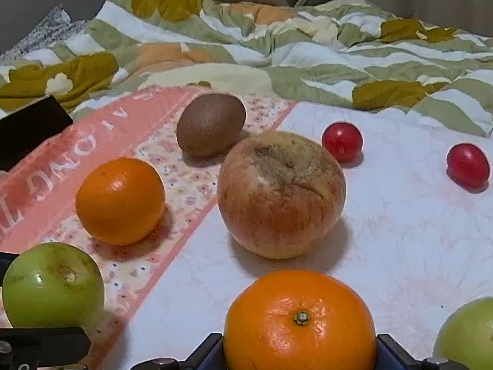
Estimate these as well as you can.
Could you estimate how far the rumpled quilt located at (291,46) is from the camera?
89.3 cm
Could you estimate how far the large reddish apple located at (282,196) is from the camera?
19.6 cm
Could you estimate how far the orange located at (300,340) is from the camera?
12.1 cm
